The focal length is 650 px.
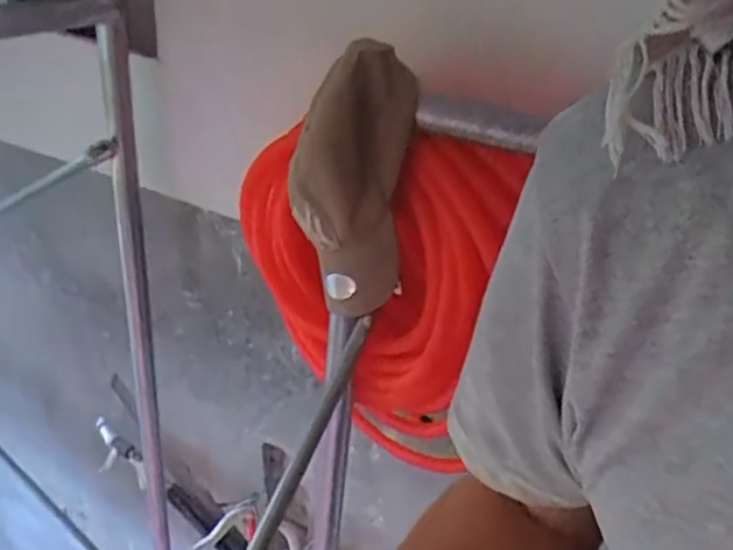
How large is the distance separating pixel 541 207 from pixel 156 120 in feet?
2.287

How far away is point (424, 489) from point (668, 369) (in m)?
1.785

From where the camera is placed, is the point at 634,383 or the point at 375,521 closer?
the point at 634,383

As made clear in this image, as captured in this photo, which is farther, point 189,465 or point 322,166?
point 189,465

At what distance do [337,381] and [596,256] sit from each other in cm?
54.8

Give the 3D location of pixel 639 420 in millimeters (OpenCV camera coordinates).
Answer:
(95, 51, 226)

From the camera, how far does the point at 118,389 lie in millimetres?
2353

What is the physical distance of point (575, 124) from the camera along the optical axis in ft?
0.810

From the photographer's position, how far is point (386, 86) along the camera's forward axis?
0.686 metres

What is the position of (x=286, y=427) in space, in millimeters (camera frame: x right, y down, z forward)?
(-246, 464, 1981)

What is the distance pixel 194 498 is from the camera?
7.180 ft

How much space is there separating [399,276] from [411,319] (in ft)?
0.208

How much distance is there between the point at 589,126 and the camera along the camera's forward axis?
0.239m

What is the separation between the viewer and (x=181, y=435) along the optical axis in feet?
6.890

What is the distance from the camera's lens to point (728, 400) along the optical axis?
0.200 metres

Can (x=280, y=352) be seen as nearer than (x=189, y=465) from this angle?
Yes

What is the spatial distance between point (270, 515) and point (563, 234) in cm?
52.1

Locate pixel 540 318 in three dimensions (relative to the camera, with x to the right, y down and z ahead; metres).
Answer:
(0.070, 0.018, 0.260)

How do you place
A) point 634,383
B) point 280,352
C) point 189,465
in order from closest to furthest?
point 634,383 → point 280,352 → point 189,465

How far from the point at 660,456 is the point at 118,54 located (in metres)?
0.560

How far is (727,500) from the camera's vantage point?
0.664 feet

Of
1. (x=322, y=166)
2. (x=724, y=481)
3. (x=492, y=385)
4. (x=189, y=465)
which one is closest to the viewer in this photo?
(x=724, y=481)

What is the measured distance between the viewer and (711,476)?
0.674 ft
